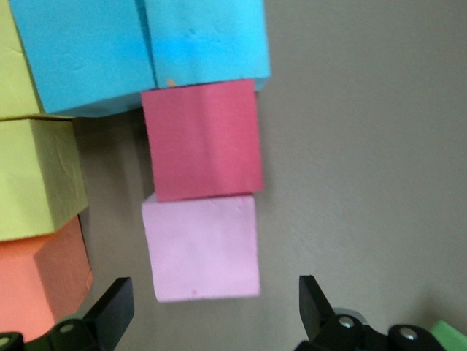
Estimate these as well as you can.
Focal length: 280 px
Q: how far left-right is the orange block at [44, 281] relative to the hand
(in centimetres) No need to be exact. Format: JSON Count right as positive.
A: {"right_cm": -10}
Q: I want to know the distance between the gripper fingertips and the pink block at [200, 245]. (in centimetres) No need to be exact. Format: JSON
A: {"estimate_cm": 2}
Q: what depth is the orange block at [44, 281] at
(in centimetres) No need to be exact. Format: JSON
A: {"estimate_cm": 16}
